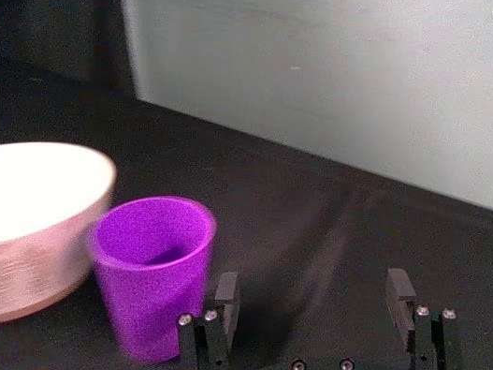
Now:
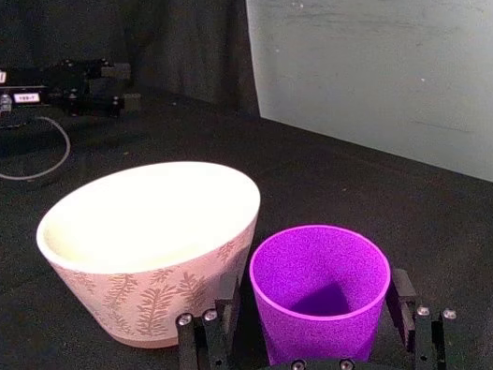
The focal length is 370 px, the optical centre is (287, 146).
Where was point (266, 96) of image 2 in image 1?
[145, 75]
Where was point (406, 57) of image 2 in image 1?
[280, 46]
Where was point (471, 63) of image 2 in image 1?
[334, 56]
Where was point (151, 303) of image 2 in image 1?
out of view
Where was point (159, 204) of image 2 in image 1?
[7, 185]
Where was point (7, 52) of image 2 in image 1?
out of view
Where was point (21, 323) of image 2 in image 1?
out of view
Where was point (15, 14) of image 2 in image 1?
out of view
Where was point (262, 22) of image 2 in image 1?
out of view
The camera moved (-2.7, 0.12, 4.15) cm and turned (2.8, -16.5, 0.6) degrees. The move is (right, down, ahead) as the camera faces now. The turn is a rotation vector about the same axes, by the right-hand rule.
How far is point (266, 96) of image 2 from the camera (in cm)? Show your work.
Match in image 1: (145, 75)
Lens distortion: small
Corrected for the turn = (145, 75) rotated by (-2.8, 16.5, -0.6) degrees = (258, 98)
Parallax in x = 258 - 266 = -8 px, too small to triangulate
Depth by eye ≈ 105.6 cm
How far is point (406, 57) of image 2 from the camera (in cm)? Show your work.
Match in image 1: (280, 46)
Lens distortion: small
Corrected for the turn = (280, 46) rotated by (-2.8, 16.5, -0.6) degrees = (387, 62)
Parallax in x = 387 - 406 = -19 px
Pixels from centre = 387 - 287 = 100 px
Depth = (focal length · move right - pixels from centre · move ahead) / parallax = (370 · (-2.7) - 100 · 4.15) / (-19) = (-999 - 415) / (-19) = -1414 / (-19) = 74.4 cm
